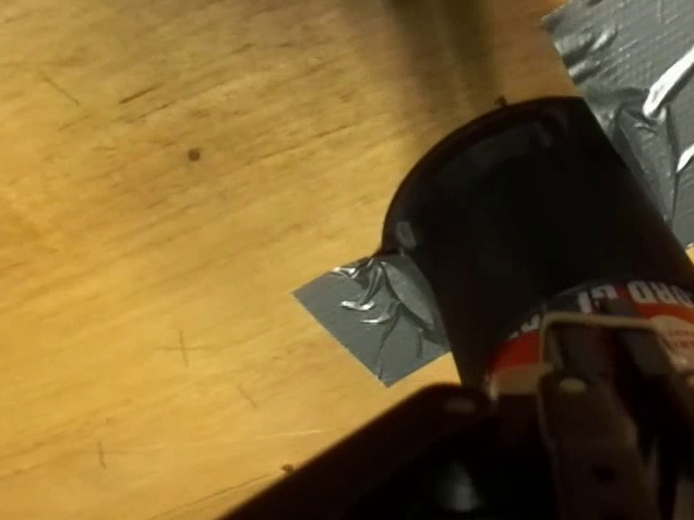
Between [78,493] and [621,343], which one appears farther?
[78,493]

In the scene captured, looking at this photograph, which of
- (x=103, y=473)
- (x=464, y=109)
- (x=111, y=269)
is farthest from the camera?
(x=103, y=473)

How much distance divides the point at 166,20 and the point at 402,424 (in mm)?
139

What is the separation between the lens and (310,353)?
0.309 metres

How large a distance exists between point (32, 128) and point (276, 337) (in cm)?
11.3

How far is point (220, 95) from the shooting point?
227 mm

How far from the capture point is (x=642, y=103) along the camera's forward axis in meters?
0.247

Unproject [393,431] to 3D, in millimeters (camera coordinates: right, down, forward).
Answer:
(7, 24, 113)

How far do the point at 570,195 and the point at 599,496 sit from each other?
15.1cm

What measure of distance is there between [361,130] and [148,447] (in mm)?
167

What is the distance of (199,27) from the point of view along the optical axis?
0.213 metres

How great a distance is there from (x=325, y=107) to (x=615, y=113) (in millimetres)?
92

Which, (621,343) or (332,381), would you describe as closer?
(621,343)

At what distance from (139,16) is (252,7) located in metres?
0.028

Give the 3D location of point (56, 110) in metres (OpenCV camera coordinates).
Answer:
(-0.077, -0.040, 0.224)

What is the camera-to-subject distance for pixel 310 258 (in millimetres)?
275

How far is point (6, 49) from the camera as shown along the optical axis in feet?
0.691

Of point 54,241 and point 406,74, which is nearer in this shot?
point 406,74

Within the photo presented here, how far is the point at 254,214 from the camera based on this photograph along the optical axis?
0.258 metres

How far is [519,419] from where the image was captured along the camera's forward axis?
0.123 meters

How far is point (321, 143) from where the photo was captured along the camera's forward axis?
243mm

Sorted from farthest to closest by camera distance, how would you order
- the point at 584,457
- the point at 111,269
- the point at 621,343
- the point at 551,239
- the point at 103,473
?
the point at 103,473
the point at 111,269
the point at 551,239
the point at 621,343
the point at 584,457

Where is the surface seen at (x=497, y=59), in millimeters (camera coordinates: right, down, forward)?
(44, -59, 231)
